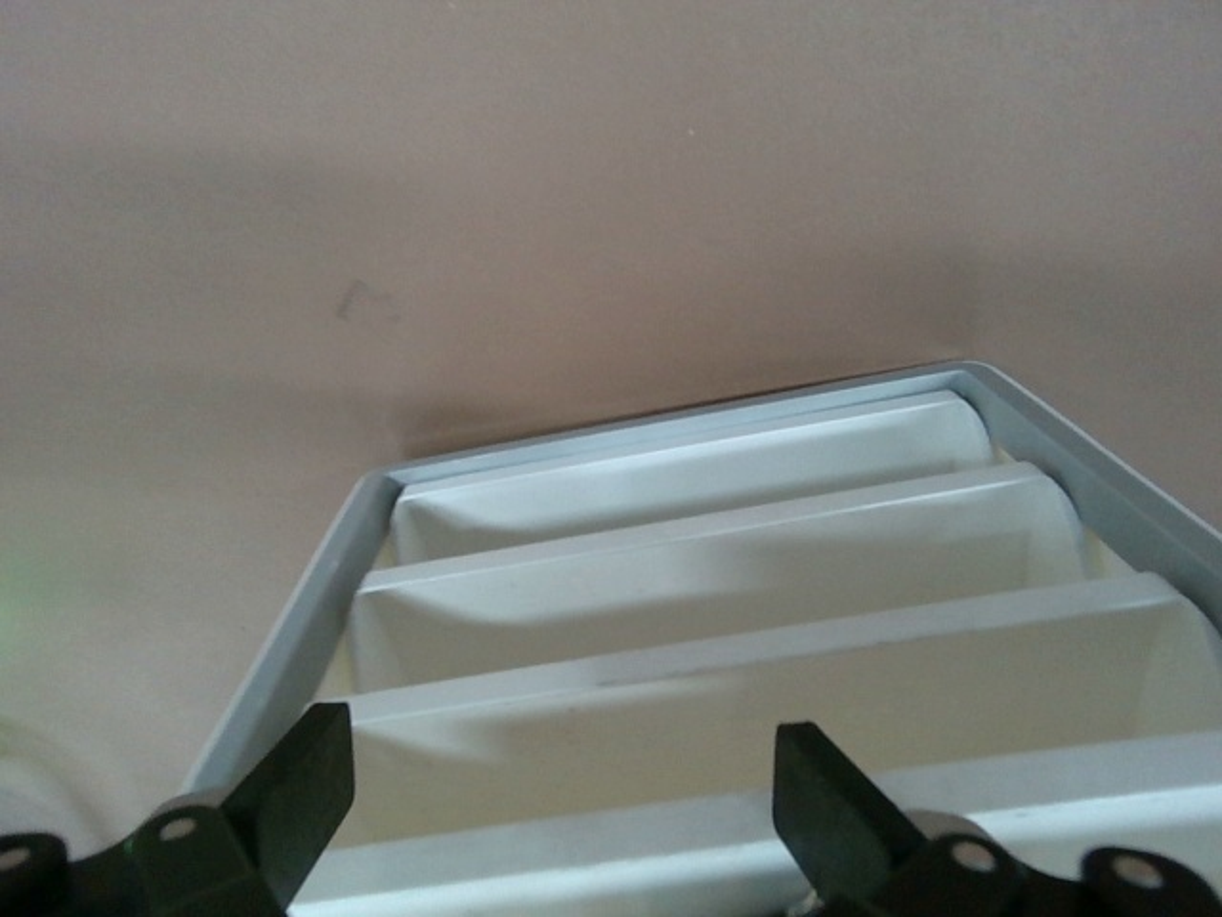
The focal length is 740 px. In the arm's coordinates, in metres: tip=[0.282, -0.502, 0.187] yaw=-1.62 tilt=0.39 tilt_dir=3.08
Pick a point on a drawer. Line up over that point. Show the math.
Drawer: at (631, 872)
Spot straight below the gripper: (594, 403)
Error right in the image ≈ 0.012 m
Error up in the image ≈ -0.009 m
Image right, in the arm's axes = (cos(yaw), sin(yaw)) = (cos(-1.62), sin(-1.62)) = (-0.049, -0.999)
Image up, in the arm's axes = (-sin(yaw), cos(yaw)) = (0.999, -0.049)
Move = error right × image right + error up × image up = 0.012 × (-0.049, -0.999) + (-0.009) × (0.999, -0.049) = (-0.010, -0.012) m
Goal = tip + move = (0.282, -0.502) + (-0.010, -0.012) = (0.272, -0.514) m
Length of the move = √((-0.010)² + (-0.012)²) = 0.016 m
Lined up to begin with (within 0.02 m)? 0.016 < 0.02, so yes
